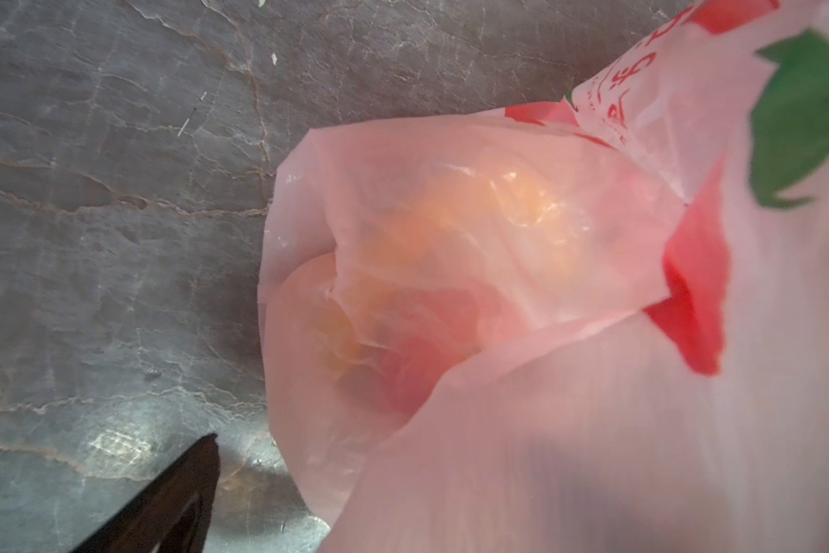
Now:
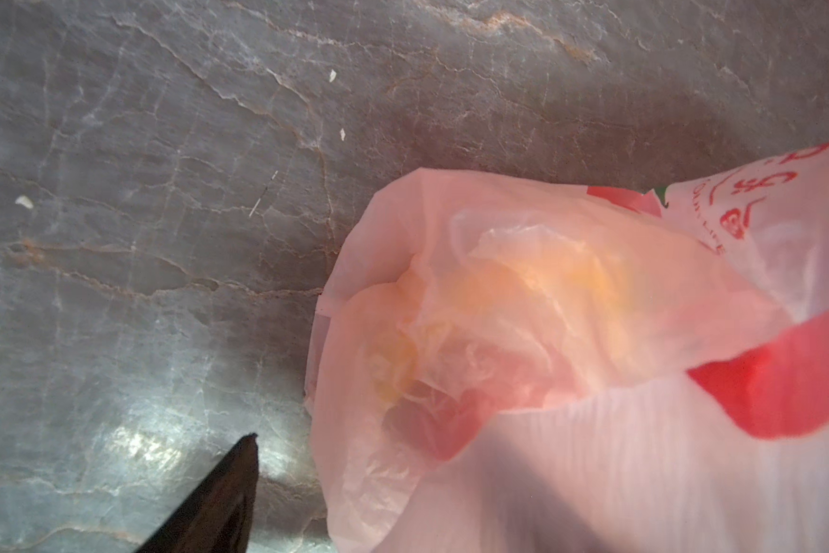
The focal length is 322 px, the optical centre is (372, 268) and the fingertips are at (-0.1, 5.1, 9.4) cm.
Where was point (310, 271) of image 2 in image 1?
[245, 193]
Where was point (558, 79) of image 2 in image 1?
[494, 14]
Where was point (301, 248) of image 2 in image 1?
[234, 169]
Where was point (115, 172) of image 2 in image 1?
[30, 87]
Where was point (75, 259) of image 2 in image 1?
out of view
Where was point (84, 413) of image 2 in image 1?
[4, 330]
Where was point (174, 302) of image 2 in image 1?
[100, 219]
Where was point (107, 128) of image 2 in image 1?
[19, 42]
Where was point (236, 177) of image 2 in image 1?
[163, 97]
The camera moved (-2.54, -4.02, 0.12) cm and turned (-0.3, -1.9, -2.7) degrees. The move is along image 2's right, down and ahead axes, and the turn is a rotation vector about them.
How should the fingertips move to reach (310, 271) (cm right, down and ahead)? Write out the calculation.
In image 1: (245, 193)
Lens distortion: small
Corrected for the turn = (245, 193) rotated by (0.3, 1.9, 2.7) degrees = (261, 187)
Disparity in y = 187 − 271 = -84 px
Pixels from centre = 187 − 268 = -81 px
Depth = (focal length × move down − pixels from centre × move ahead) / disparity = (322 × (-4.02) − (-81) × 0.12) / (-84) = (-1294.44 − (-9.72)) / (-84) = -1284.72 / (-84) = 15.3 cm
Right of the camera = (x − centre x) × depth / focal length = (310 − 372) × 15.3 / 322 = -2.9 cm
Down from the camera = (y − centre y) × depth / focal length = (271 − 268) × 15.3 / 322 = 0.1 cm
Offset = (right, down, depth) − fingertips = (-2.9, 0.1, 15.3) − (-0.1, 5.1, 9.4) = (-2.8, -5.0, 5.9) cm
Would closing now pinch that exact spot? no
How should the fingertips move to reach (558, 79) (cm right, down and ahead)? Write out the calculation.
In image 1: (494, 14)
Lens distortion: small, but non-square pixels can throw off triangulation
Depth ≈ 21.1 cm
Right of the camera ≈ 12.2 cm
Down from the camera ≈ -11.6 cm
Offset = (right, down, depth) − fingertips = (12.2, -11.6, 21.1) − (-0.1, 5.1, 9.4) = (12.3, -16.7, 11.7) cm
Would closing now pinch that exact spot? no
